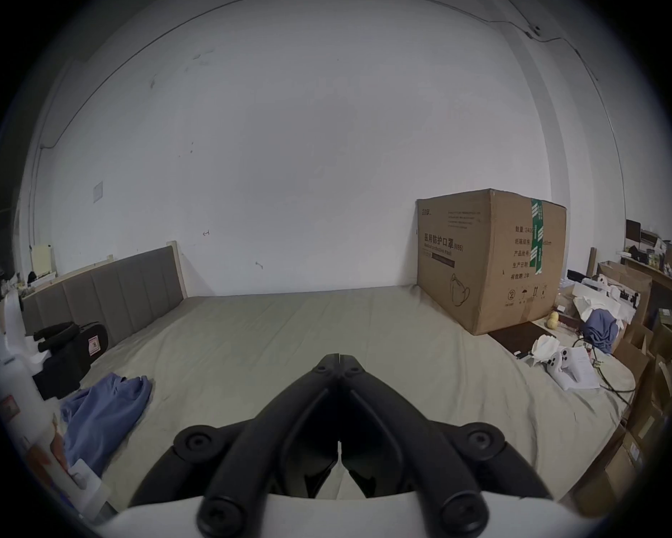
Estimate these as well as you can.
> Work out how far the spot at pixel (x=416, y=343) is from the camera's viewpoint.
In camera coordinates, the spot at pixel (x=416, y=343) has a depth of 59.4 centimeters.
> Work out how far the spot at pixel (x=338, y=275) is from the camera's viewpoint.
The camera sees the spot at pixel (x=338, y=275) at a depth of 115.9 centimeters.
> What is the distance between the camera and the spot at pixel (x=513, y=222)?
The camera is separated from the spot at pixel (x=513, y=222) by 49.0 centimeters.
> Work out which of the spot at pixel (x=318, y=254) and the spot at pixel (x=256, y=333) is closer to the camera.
For the spot at pixel (x=318, y=254) versus the spot at pixel (x=256, y=333), closer to the camera is the spot at pixel (x=256, y=333).
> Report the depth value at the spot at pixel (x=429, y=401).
The spot at pixel (x=429, y=401) lies at roughly 36.5 centimeters from the camera.
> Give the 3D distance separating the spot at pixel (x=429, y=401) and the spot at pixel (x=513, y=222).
The spot at pixel (x=429, y=401) and the spot at pixel (x=513, y=222) sit about 59.5 centimeters from each other.
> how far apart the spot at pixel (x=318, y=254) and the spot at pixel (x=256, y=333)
Going straight from the spot at pixel (x=318, y=254) to the spot at pixel (x=256, y=333) covers 57.0 centimeters.
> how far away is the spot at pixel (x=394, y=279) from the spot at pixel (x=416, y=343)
The spot at pixel (x=394, y=279) lies at a distance from the spot at pixel (x=416, y=343) of about 61.4 centimeters.
